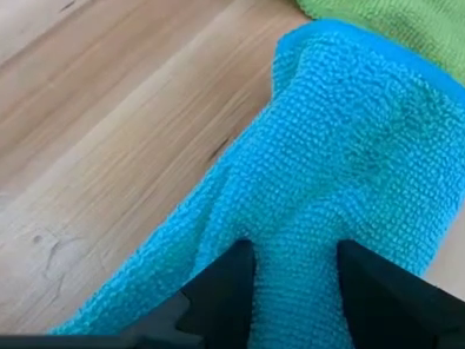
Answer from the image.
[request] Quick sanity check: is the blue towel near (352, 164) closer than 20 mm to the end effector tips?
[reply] no
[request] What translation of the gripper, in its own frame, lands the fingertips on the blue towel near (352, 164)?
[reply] 17 mm right, 26 mm up and 8 mm forward
